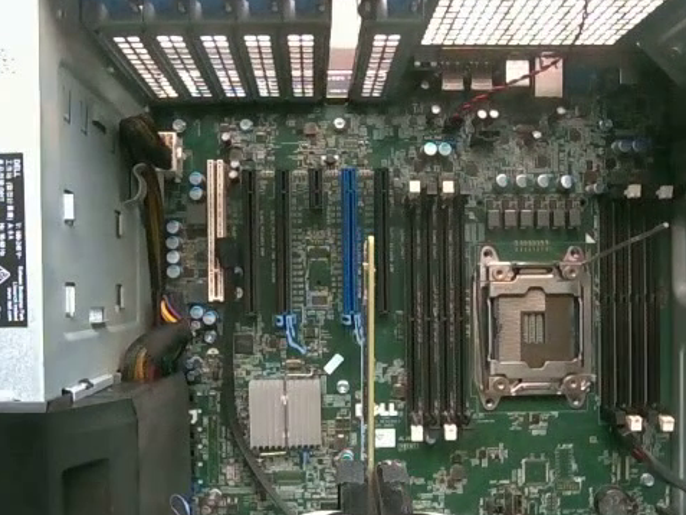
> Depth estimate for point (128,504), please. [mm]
225
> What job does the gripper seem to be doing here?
Assembling or servicing a computer
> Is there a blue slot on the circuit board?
Yes, there is a long blue slot on the board.
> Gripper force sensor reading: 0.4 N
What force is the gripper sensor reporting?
0.4 N
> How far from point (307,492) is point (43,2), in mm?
290
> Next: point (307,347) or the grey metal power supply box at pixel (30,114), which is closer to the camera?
grey metal power supply box at pixel (30,114)
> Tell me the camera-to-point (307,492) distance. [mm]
345
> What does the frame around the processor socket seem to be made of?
It seems to be made of silvery metal.
